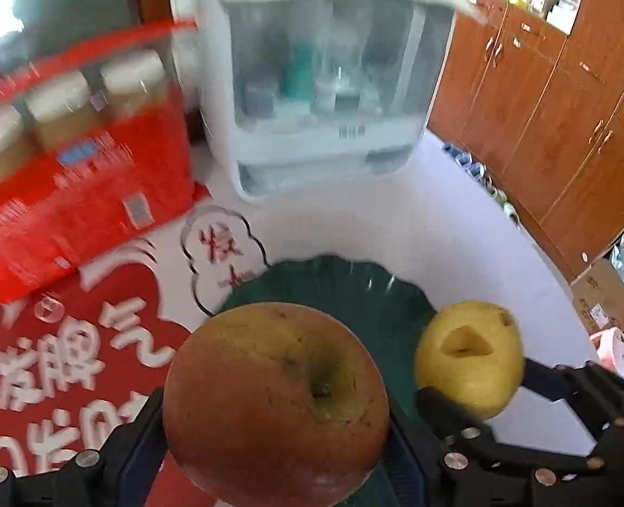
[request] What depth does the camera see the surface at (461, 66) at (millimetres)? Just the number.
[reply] 1563
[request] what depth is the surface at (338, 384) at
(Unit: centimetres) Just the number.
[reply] 8.0
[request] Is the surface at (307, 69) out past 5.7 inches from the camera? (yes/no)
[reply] yes
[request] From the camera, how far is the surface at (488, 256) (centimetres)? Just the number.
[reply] 39.5
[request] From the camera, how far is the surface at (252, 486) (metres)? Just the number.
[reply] 0.063
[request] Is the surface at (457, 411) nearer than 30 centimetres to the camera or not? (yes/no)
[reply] yes
